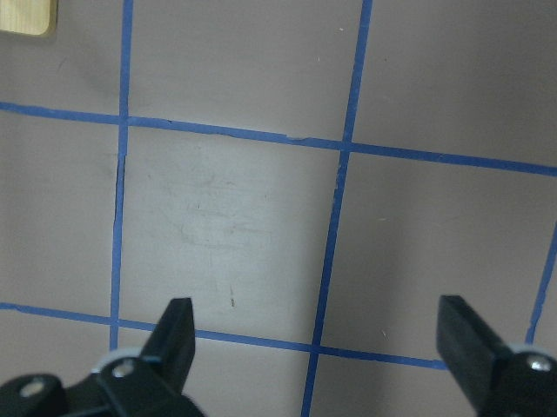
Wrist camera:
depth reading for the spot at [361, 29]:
41 centimeters
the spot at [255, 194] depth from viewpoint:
44 centimeters
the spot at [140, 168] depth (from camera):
44 centimeters
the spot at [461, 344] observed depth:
12 centimeters
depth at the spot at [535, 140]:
42 centimeters
